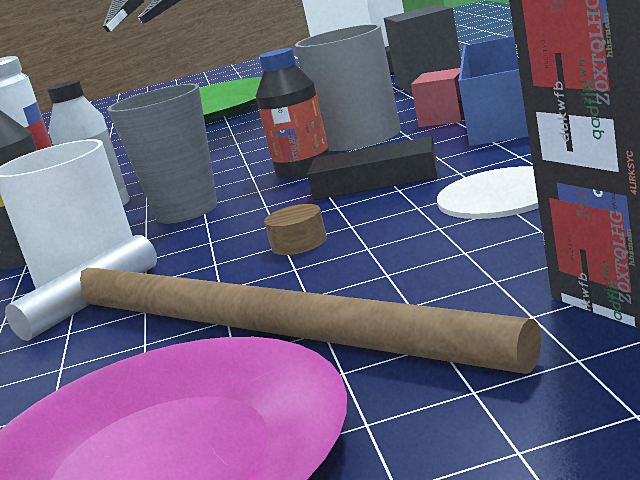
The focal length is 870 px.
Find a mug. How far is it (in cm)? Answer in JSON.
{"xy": [63, 207], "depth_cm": 60.7}
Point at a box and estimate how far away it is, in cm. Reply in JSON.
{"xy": [373, 168], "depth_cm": 68.2}
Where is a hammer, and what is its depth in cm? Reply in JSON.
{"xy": [278, 312], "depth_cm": 46.6}
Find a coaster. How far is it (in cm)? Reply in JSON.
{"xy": [491, 194], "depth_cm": 60.8}
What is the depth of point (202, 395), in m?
0.432
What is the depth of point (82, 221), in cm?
61.5
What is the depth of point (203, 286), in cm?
51.0
